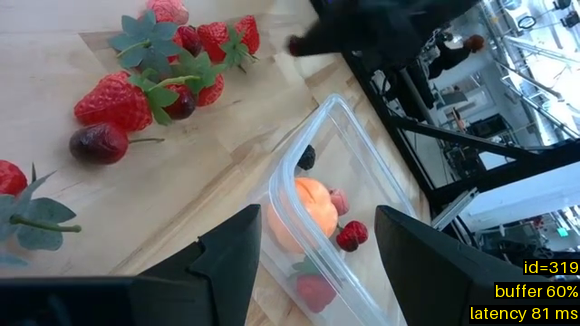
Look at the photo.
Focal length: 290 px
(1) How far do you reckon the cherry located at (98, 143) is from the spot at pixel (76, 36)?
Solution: 7.7 cm
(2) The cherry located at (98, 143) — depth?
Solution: 13.7 cm
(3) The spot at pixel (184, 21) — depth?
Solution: 22.1 cm
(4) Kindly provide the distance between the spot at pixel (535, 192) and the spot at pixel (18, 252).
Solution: 355.2 cm
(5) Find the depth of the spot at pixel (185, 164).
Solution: 19.2 cm
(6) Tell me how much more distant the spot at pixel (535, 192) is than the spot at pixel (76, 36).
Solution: 256.5 cm
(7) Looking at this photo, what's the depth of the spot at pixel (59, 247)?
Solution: 12.3 cm
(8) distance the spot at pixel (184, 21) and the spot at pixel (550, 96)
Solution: 392.2 cm
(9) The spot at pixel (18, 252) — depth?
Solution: 11.3 cm
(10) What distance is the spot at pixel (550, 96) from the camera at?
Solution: 297.1 cm
